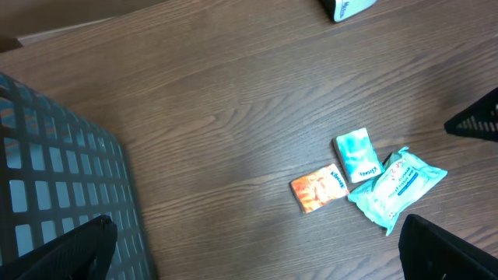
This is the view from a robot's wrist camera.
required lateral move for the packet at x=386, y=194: Right.
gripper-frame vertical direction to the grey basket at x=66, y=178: Down.
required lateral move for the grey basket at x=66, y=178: Left.
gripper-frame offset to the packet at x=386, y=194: Right by 0.200 metres, down by 0.161 metres and forward by 0.225 metres.
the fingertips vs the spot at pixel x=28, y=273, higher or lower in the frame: Higher.
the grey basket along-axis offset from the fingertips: 0.140 metres.
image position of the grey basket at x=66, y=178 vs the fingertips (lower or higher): Higher.
